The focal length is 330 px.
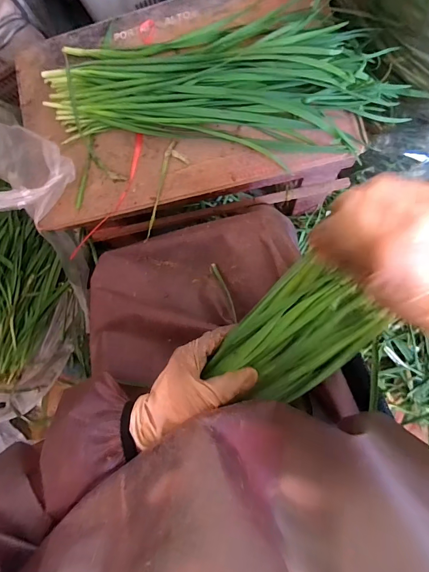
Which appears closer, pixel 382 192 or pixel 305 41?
pixel 382 192

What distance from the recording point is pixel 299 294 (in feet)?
0.946

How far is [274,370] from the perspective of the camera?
31.0 centimetres

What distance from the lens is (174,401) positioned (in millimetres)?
288

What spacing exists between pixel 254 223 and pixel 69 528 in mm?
323

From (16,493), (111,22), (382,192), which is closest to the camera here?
(382,192)

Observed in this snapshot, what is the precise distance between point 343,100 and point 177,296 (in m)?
0.348

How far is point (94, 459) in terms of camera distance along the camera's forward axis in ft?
0.865

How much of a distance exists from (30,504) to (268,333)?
231 mm

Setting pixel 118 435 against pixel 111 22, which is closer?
pixel 118 435

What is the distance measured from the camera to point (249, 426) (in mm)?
261

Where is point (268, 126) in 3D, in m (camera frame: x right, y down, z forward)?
(0.075, -0.226, 0.451)

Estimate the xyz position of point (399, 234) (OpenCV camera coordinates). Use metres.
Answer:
(0.106, -0.030, 0.194)

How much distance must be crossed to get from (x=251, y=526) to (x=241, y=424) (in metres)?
0.088

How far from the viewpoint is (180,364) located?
303 mm

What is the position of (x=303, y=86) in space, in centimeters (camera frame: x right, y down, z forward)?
(11.7, -26.4, 42.3)

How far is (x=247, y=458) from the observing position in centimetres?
24.1

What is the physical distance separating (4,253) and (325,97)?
0.626m

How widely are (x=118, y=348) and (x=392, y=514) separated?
35.8 cm

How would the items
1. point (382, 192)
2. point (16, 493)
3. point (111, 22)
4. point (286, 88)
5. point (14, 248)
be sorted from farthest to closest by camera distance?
point (14, 248)
point (111, 22)
point (286, 88)
point (16, 493)
point (382, 192)

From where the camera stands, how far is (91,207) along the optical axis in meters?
0.484

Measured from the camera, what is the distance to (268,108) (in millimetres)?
436

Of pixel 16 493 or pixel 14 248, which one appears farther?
pixel 14 248
